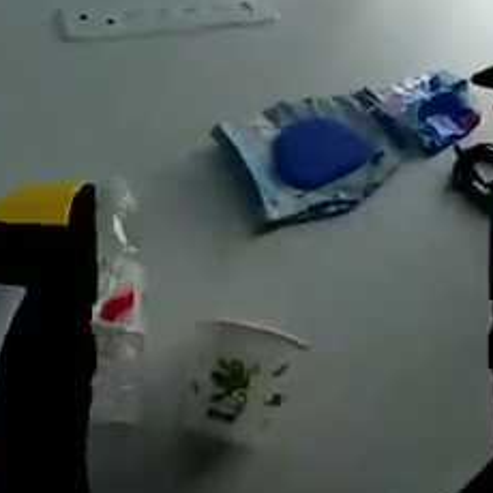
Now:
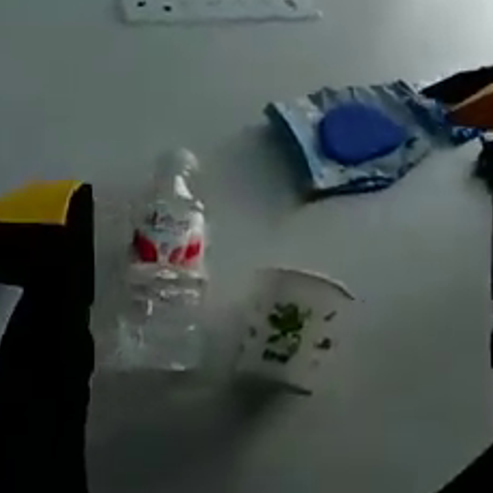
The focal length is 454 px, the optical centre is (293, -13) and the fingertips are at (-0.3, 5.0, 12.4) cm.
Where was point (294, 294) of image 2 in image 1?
[239, 349]
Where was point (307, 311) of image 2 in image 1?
[254, 368]
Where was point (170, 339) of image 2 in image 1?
[110, 392]
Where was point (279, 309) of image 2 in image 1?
[223, 366]
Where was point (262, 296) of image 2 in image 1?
[205, 350]
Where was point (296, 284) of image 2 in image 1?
[241, 338]
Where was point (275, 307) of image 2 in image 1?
[219, 364]
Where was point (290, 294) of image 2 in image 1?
[235, 350]
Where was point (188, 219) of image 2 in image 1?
[121, 266]
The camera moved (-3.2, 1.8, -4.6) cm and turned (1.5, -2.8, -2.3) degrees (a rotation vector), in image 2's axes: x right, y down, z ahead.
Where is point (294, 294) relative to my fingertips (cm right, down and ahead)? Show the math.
Same point in image 1: (239, 349)
Lens distortion: too large to triangulate
Depth ≈ 24.4 cm
Right of the camera ≈ 0.1 cm
Down from the camera ≈ 19.8 cm
From the fingertips = (right, down, depth) - fingertips = (0.1, 19.8, 24.4) - (-0.3, 5.0, 12.4) = (0.4, 14.8, 12.0) cm
Between the fingers? no
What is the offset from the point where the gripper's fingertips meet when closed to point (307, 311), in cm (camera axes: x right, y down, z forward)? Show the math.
Same point in image 1: (254, 368)
Lens distortion: too large to triangulate
Depth ≈ 23.5 cm
Right of the camera ≈ 0.9 cm
Down from the camera ≈ 20.6 cm
From the fingertips = (right, down, depth) - fingertips = (0.9, 20.6, 23.5) - (-0.3, 5.0, 12.4) = (1.2, 15.6, 11.1) cm
Between the fingers? no
